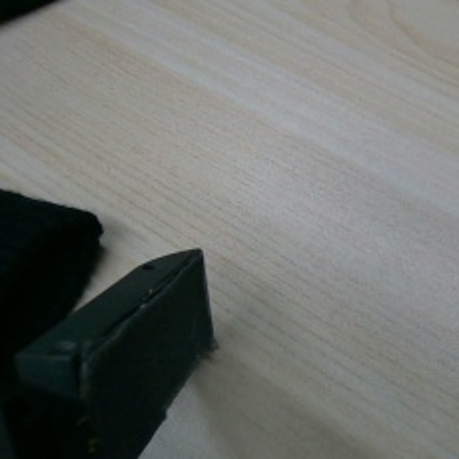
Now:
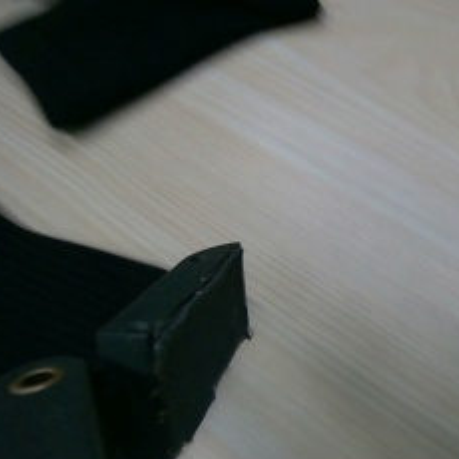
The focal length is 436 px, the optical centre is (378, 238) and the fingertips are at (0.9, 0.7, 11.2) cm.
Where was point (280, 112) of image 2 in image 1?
[188, 30]
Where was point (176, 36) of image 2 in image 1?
out of view
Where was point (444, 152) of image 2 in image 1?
[377, 72]
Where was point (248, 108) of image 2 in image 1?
[149, 25]
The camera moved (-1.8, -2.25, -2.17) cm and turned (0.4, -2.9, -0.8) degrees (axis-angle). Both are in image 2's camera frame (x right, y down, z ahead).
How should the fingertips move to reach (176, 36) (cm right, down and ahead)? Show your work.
Match in image 1: out of view, so can't triangulate
Depth by eye ≈ 18.9 cm
Right of the camera ≈ -8.8 cm
Down from the camera ≈ -8.9 cm
Offset = (right, down, depth) - fingertips = (-8.8, -8.9, 18.9) - (0.9, 0.7, 11.2) = (-9.7, -9.6, 7.7) cm
Between the fingers? no
